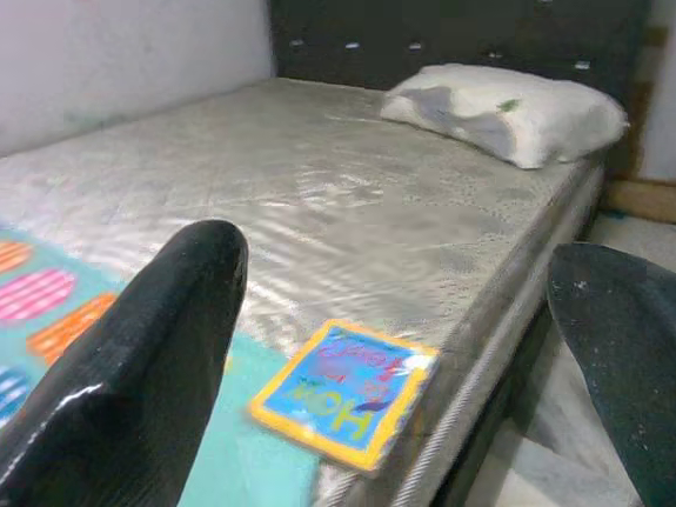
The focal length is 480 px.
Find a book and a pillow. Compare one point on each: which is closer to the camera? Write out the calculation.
Book: at (345, 395), depth ≈ 53.2 cm
Pillow: at (527, 119), depth ≈ 108.5 cm
Depths: 53.2 < 108.5
Answer: book
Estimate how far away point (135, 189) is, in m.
0.982
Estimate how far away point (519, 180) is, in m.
1.035
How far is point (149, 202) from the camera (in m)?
0.931
